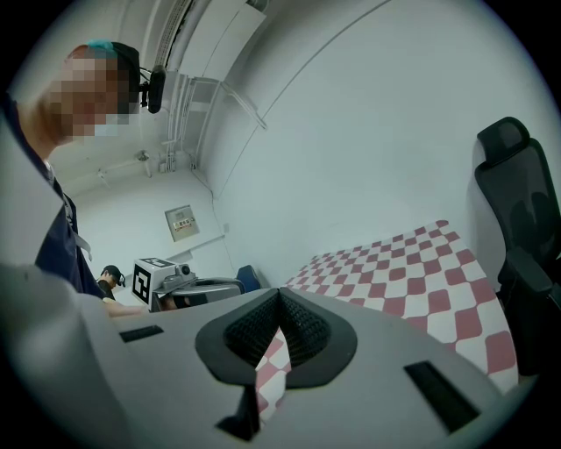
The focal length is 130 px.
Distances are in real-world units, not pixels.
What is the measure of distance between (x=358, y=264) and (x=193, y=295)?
2.521 ft

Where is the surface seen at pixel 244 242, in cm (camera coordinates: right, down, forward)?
(-55.4, 31.4, 201.7)

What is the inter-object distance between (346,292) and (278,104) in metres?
1.442

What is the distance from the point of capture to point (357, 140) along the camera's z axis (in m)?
0.677

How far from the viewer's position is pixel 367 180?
0.715 m

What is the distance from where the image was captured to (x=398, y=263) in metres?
0.461

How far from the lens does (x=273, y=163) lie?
119.1 cm

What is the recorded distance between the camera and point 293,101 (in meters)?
0.843

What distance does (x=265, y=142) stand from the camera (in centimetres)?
117.4

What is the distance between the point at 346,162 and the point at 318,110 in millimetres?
439

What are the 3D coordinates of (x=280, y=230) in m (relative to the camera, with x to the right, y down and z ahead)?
(-0.004, 0.083, 1.397)

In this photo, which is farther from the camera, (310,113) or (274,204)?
(274,204)

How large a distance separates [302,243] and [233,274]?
1647mm

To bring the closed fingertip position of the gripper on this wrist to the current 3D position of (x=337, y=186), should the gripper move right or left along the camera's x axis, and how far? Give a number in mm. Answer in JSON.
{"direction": "right", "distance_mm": 402}

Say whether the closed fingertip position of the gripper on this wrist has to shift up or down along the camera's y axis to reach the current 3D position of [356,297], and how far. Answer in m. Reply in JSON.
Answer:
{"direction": "down", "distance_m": 0.243}

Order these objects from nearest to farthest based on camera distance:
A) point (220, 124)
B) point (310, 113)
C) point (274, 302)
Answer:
point (274, 302) → point (310, 113) → point (220, 124)

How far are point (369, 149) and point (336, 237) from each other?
0.656m

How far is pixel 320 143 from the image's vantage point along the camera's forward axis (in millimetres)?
841

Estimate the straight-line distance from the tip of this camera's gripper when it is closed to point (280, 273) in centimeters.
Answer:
164.1

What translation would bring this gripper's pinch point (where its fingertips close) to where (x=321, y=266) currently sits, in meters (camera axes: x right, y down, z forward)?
(0.302, 0.264, 0.801)

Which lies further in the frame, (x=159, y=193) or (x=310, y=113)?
(x=159, y=193)

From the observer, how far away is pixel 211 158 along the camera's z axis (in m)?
2.013

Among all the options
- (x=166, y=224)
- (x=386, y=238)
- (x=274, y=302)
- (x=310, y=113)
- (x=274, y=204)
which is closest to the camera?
(x=274, y=302)

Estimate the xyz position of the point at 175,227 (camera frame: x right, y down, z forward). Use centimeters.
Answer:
(-176.7, 8.7, 189.4)

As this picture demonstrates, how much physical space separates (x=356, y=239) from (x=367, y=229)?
117mm

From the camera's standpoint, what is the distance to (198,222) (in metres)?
2.169
